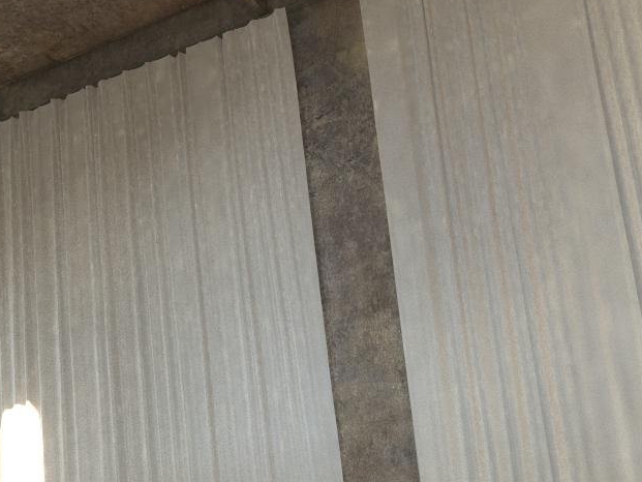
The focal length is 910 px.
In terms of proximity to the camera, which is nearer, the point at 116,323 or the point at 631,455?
the point at 631,455

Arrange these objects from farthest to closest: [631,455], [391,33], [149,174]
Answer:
1. [149,174]
2. [391,33]
3. [631,455]

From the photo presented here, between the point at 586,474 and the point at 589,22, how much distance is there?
492cm

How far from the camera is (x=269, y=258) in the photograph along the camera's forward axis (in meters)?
11.1

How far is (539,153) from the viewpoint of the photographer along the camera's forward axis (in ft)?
33.0

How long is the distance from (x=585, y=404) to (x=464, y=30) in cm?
457

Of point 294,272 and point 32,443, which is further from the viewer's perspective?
point 32,443

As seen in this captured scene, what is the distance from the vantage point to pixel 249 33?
12.4 metres

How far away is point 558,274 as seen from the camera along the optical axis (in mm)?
9488

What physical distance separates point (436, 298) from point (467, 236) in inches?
29.7

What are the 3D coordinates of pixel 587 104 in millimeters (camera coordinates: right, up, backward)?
(2840, 1423, -10000)

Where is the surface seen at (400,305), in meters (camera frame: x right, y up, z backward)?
(0.88, -0.71, -10.16)

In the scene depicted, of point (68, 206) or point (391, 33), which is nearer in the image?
point (391, 33)

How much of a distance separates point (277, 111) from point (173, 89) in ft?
5.46

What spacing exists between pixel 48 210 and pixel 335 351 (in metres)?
4.87

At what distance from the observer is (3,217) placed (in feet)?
43.6

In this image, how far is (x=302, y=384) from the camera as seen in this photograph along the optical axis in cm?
1035

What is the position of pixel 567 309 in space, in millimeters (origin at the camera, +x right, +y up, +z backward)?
(2535, -691, -9308)

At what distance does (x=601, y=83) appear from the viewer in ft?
33.0

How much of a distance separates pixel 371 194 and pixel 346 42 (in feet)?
6.78

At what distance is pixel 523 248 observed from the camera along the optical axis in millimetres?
9703

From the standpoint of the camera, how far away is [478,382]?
9.49 m

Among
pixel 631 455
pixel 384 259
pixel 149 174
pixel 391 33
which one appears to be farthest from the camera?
pixel 149 174
